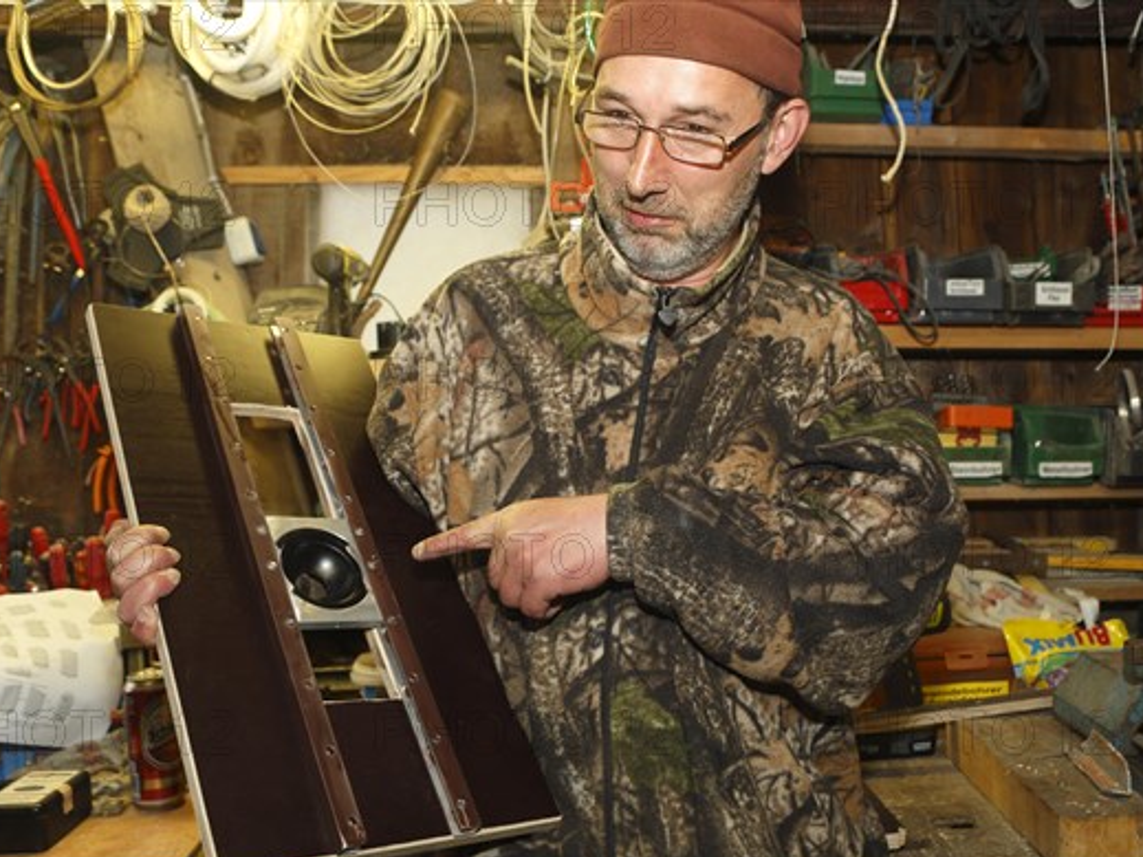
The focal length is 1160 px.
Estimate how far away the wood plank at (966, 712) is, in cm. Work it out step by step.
Edge pixels: (857, 726), (1052, 698)
Physical span ≈ 37.6 cm
Span in pixels = √((1052 − 857)² + (726 − 698)²) = 197 px
Distance from the camera = focal length × physical span ÷ span in pixels = 1160 × 37.6 ÷ 197 = 221.4 cm
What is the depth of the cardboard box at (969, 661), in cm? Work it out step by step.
Edge pixels: (914, 665), (1011, 665)
Physical span ≈ 19.9 cm
Span in pixels = 1011 − 914 = 97 px
Distance from the camera = focal length × physical span ÷ span in pixels = 1160 × 19.9 ÷ 97 = 238.0 cm
